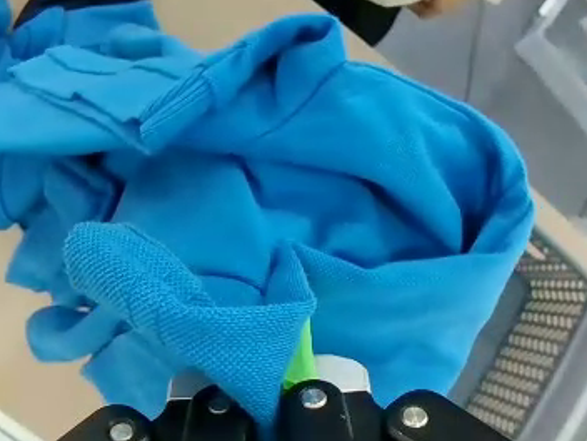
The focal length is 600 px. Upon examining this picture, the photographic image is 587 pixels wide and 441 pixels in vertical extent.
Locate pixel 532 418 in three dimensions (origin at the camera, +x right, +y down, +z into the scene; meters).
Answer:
(0.266, 0.222, 0.620)

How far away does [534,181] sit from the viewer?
185.2cm

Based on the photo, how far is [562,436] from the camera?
1841 mm

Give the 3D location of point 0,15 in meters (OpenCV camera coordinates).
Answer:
(-0.275, -0.190, 0.504)

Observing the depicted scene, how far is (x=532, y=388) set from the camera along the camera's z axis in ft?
2.13

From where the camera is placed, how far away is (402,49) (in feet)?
5.72

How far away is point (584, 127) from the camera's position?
187.8cm

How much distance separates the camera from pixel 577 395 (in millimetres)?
1874

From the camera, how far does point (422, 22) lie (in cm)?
176.4

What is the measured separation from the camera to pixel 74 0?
0.59 meters

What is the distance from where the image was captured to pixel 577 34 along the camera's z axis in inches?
71.77
